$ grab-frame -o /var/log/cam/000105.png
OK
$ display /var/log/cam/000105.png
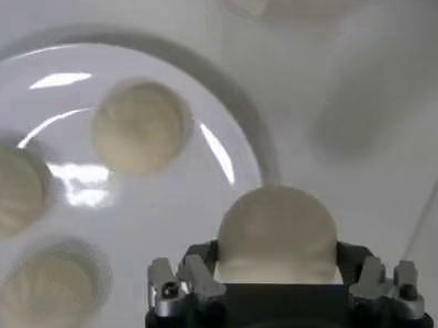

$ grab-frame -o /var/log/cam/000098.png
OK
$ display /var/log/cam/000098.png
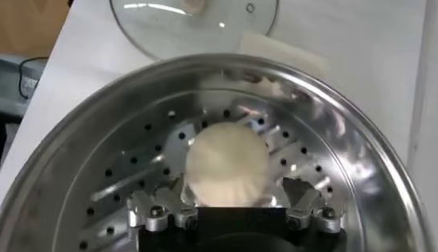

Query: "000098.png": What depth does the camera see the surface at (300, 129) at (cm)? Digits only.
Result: 25.4
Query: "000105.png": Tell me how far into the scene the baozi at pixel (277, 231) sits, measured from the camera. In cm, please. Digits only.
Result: 21.6
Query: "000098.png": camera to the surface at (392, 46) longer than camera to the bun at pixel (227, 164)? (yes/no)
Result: yes
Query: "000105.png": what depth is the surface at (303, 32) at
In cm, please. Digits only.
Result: 37.9
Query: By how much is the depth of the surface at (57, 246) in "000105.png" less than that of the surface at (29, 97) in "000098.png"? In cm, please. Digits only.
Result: 52.5
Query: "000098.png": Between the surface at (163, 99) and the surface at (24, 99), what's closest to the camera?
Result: surface at (163, 99)
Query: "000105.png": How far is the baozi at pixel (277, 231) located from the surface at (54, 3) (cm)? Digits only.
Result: 30.6
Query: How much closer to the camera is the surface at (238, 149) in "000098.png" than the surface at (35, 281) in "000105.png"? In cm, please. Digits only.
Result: 15.6
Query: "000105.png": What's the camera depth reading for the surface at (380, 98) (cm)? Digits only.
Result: 39.4
